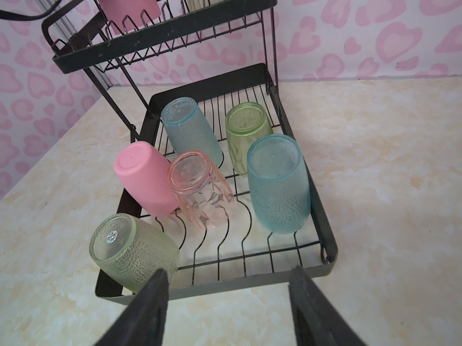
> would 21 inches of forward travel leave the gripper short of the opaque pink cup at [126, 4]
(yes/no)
no
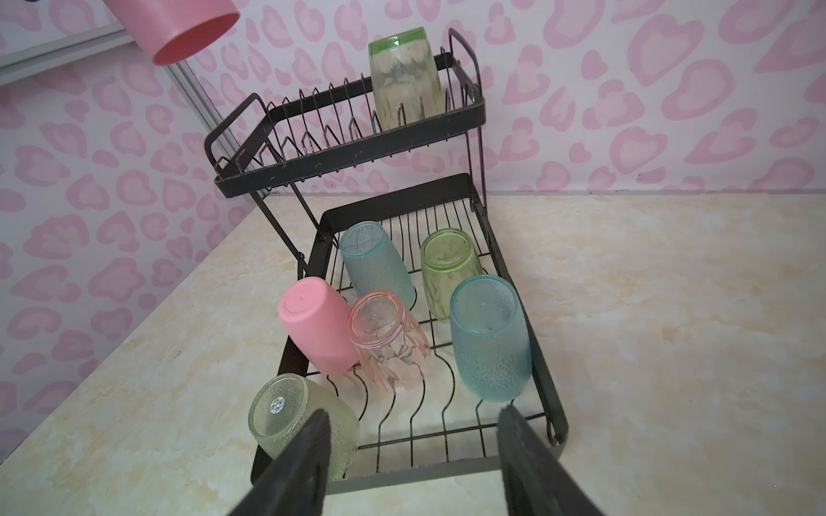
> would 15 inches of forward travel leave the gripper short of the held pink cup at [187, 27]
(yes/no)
no
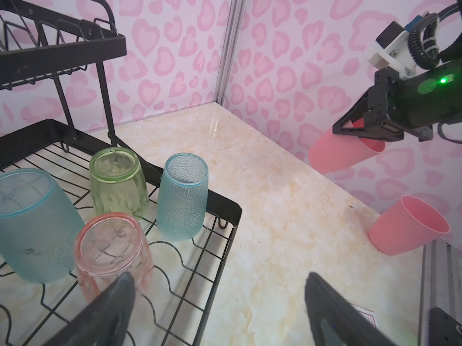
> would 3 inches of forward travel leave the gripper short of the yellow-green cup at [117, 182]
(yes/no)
yes
